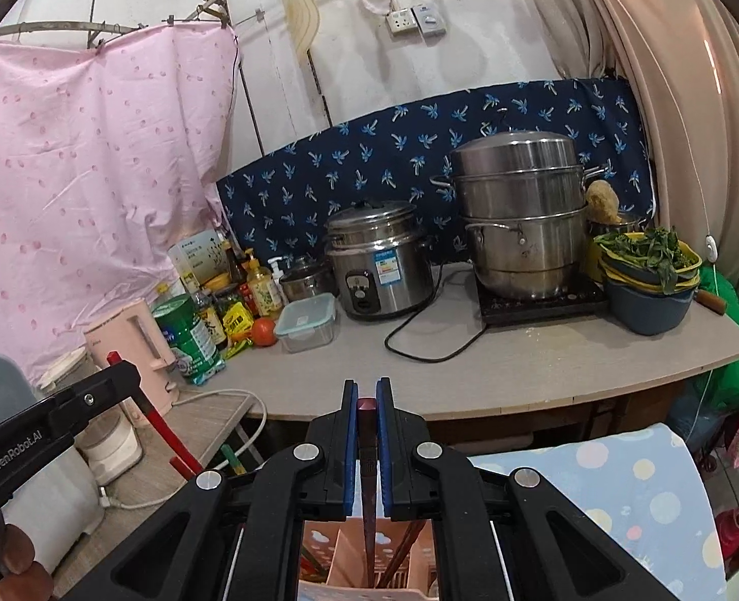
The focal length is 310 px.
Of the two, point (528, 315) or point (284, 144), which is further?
point (284, 144)

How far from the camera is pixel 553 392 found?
1.313 feet

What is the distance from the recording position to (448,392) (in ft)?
1.555

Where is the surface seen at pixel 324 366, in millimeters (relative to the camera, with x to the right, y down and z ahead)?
(-93, 136, 642)

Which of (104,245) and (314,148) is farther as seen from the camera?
(314,148)

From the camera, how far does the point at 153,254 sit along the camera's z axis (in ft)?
2.626

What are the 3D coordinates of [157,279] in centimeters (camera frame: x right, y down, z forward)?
(-63.9, -6.9, 79.3)

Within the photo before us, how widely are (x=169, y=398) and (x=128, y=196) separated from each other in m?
0.602

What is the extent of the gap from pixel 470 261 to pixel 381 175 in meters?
0.391

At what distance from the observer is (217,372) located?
0.726 meters

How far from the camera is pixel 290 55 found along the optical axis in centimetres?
85.3

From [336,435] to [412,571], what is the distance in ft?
0.630

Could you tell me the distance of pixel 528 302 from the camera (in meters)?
0.571

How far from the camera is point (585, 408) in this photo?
20.03 inches

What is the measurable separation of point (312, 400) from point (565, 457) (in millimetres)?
427

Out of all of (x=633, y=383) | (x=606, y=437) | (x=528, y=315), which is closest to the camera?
(x=606, y=437)

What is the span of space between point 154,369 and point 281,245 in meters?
0.672

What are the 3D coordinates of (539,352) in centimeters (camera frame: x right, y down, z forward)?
(30.1, 8.9, 49.4)

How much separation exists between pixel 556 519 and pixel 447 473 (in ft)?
0.097

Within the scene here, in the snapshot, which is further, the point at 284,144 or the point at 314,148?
the point at 284,144

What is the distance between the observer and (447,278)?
91.9cm

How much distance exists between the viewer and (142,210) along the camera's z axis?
0.738 meters

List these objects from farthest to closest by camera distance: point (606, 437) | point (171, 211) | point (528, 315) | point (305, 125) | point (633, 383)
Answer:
point (305, 125) > point (171, 211) > point (528, 315) > point (633, 383) > point (606, 437)
